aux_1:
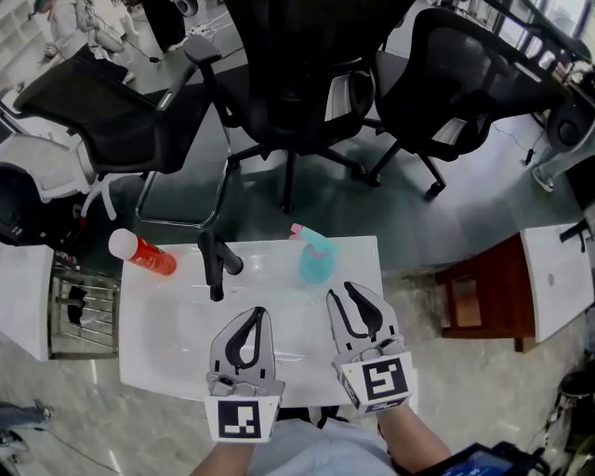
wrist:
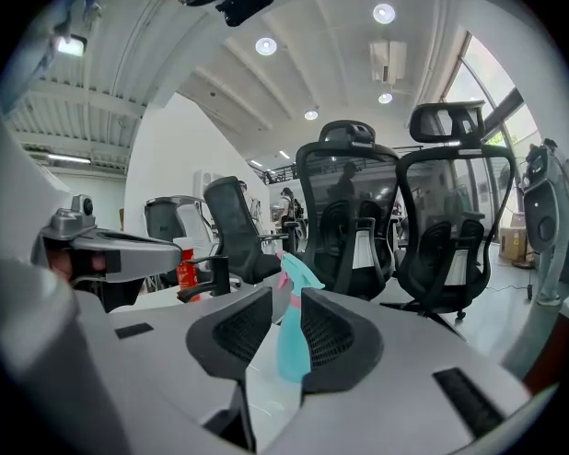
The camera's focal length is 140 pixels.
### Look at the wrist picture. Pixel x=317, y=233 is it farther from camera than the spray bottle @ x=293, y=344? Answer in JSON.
{"value": true}

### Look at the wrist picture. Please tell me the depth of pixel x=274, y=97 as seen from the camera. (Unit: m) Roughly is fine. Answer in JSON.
{"value_m": 4.03}

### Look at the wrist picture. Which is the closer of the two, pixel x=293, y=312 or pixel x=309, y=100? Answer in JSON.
{"value": "pixel x=293, y=312"}

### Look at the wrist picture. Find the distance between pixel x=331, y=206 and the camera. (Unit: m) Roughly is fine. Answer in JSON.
{"value_m": 0.59}

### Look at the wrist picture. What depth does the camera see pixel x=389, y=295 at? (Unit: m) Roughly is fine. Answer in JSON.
{"value_m": 0.96}

